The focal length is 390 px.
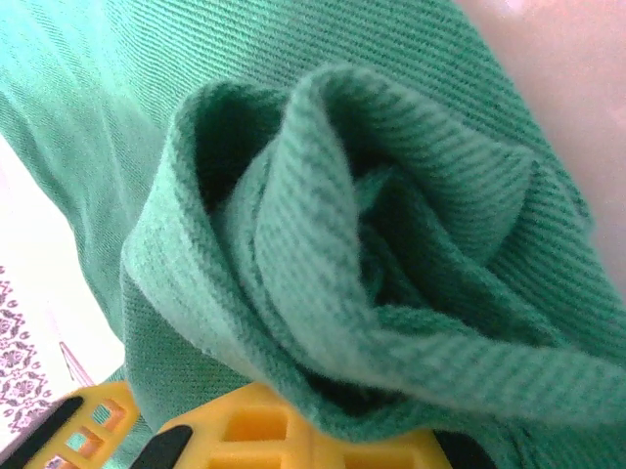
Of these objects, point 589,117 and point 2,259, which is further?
point 2,259

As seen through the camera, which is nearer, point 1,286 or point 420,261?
point 420,261

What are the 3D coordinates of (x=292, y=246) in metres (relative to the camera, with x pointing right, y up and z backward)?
(-0.003, -0.001, -0.063)

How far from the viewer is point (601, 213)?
65 millimetres

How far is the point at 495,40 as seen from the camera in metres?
0.069

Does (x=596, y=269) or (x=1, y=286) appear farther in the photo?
(x=1, y=286)

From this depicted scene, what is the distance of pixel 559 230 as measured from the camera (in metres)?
0.071

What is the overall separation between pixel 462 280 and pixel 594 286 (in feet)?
0.074

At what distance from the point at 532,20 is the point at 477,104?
16 millimetres

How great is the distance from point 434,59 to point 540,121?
0.024 m

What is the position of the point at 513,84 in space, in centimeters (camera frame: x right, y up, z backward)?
(3.6, 2.8, -6.9)

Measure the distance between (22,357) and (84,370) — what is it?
0.162 m

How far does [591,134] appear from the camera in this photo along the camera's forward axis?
0.063m

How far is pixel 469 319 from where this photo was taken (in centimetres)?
8.0

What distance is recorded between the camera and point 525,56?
0.066m

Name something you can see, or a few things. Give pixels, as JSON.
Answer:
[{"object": "long pants", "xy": [372, 244]}]

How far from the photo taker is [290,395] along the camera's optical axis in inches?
2.61

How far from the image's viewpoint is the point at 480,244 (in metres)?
0.077
